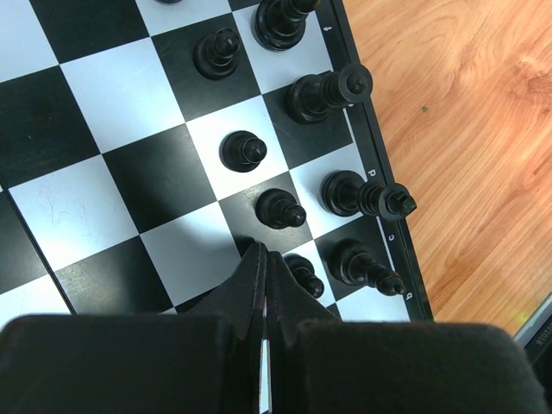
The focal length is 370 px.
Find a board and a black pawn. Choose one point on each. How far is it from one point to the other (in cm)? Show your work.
Board: pixel (73, 204), depth ≈ 12.9 cm
Black pawn: pixel (279, 211), depth ≈ 14.1 cm
Gap in the image plane ≈ 7.2 cm
Depth gap = 14.1 - 12.9 = 1.2 cm
Total distance = √(gap in the image plane² + depth gap²) = √(7.2² + 1.2²) = 7.3 cm
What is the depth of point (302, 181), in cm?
15.4
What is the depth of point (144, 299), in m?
0.141
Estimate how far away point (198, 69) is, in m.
0.134
